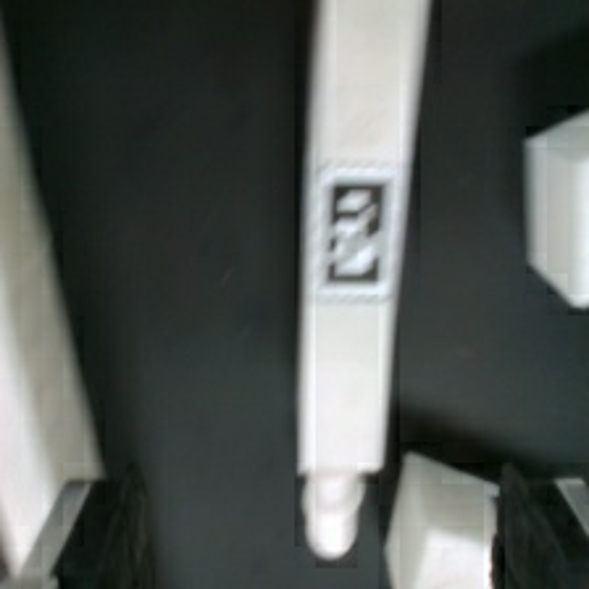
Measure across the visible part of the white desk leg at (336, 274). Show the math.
True span ≈ 3.2 cm
Opposite edges: (303, 271), (397, 281)
Span in the image = √((397 − 303)² + (281 − 271)²) = 95 px
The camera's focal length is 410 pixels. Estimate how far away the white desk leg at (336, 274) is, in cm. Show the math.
Depth = focal length × true span / span in the image = 410 × 3.2 / 95 = 13.8 cm
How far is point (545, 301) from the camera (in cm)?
17.9
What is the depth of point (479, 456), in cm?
19.2
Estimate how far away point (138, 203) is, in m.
0.16
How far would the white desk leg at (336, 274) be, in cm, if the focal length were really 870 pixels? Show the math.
Depth = focal length × true span / span in the image = 870 × 3.2 / 95 = 29.3 cm
